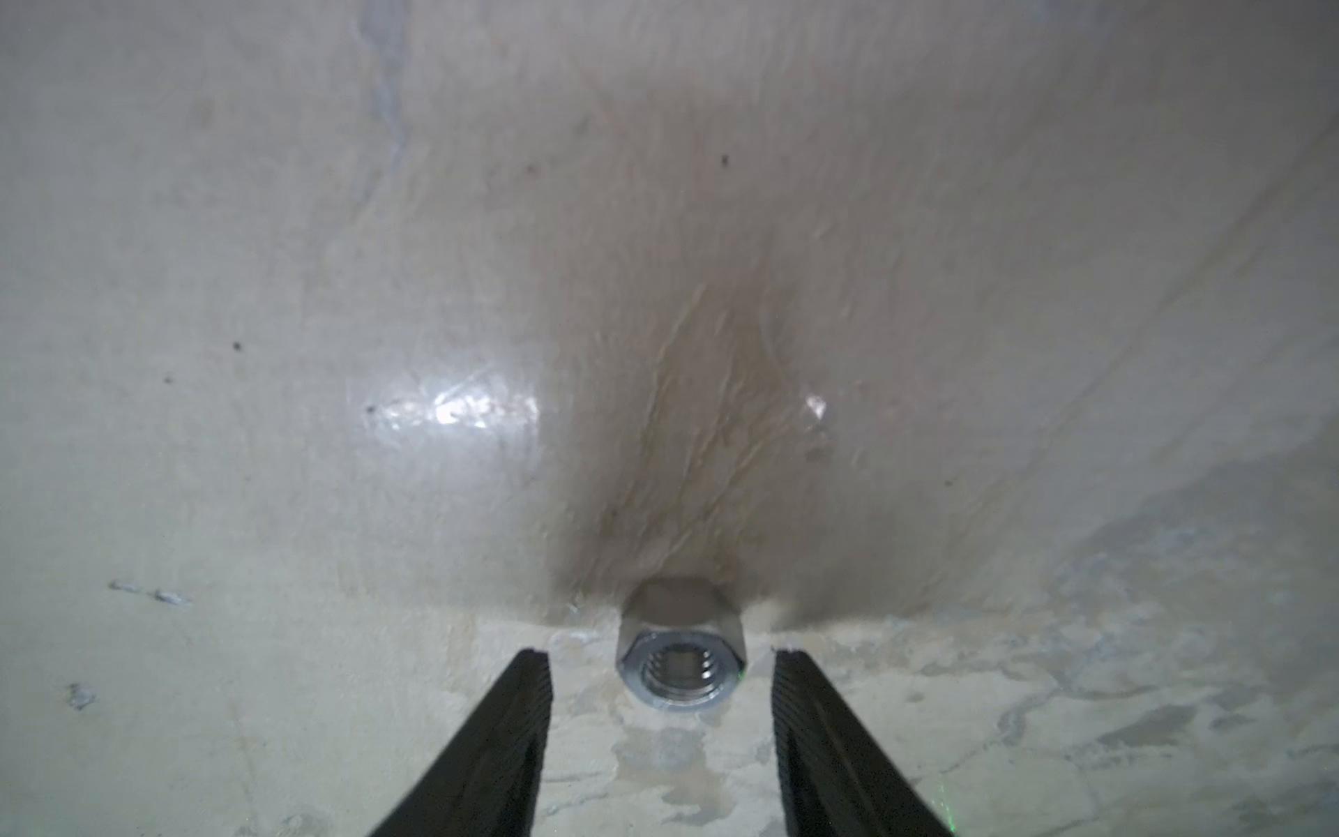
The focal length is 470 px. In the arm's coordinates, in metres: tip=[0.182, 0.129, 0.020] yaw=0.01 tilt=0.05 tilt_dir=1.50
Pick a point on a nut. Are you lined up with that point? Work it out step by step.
Nut: at (681, 635)
Where the gripper would land: (665, 673)
Error right in the image ≈ 0.003 m
Error up in the image ≈ 0.012 m
Image right, in the arm's axes = (cos(yaw), sin(yaw)) = (cos(0.01), sin(0.01)) = (1.000, 0.010)
Image up, in the arm's axes = (-sin(yaw), cos(yaw)) = (-0.010, 1.000)
Move = error right × image right + error up × image up = 0.003 × (1.000, 0.010) + 0.012 × (-0.010, 1.000) = (0.003, 0.012) m
New position = tip + move = (0.182, 0.129) + (0.003, 0.012) = (0.185, 0.141) m
Distance to move = √(0.003² + 0.012²) = 0.012 m
Lined up (within 0.02 m)? 0.012 < 0.02, so yes
